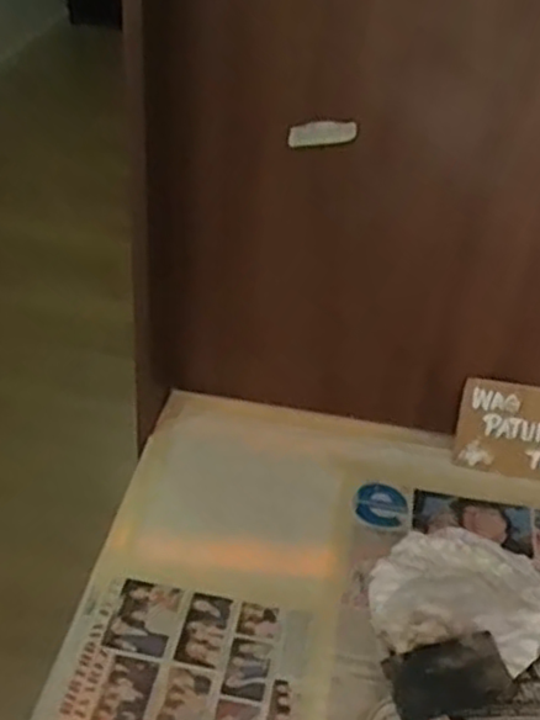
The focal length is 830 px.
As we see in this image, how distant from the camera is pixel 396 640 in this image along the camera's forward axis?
0.831 metres

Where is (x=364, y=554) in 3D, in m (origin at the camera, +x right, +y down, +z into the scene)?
(0.106, 0.218, 0.923)

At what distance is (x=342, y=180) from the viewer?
926 millimetres

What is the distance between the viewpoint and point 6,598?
1829 mm

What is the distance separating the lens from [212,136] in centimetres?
91.3

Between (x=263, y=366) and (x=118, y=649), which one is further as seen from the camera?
(x=263, y=366)

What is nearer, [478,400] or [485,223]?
[485,223]

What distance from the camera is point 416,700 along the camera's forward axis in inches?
30.27

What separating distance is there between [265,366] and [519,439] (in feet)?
1.100

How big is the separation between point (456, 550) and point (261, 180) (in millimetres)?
470

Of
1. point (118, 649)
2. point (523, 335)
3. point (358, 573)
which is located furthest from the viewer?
point (523, 335)

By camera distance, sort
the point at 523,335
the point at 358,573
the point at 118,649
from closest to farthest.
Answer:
1. the point at 118,649
2. the point at 358,573
3. the point at 523,335

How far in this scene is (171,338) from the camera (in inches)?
41.29

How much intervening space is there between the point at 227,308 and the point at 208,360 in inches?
3.07

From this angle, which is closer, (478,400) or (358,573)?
(358,573)

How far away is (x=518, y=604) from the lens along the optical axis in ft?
2.824

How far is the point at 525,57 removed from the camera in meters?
0.822

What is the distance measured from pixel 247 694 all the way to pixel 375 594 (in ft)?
0.581

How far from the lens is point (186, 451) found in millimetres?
1010

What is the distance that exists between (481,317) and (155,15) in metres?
0.500

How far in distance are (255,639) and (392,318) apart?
0.411 m

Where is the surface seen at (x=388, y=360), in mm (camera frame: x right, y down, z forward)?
(152, 1, 1048)

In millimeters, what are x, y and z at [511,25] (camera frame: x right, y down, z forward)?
(238, -331, 810)
